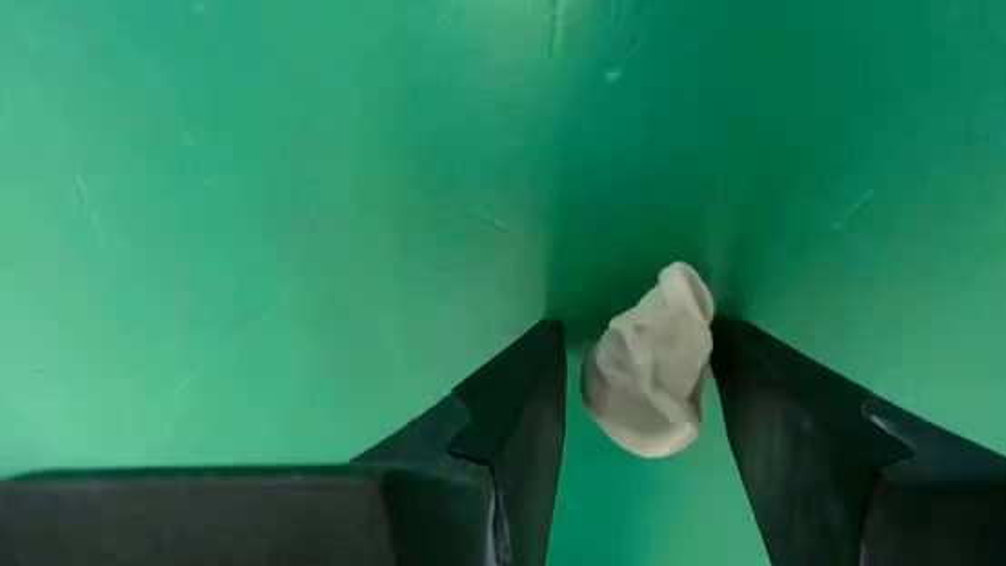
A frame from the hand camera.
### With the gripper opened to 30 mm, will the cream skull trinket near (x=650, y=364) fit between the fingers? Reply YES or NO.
YES

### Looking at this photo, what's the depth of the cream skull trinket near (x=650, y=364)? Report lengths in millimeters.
97

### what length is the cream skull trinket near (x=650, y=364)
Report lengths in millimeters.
32

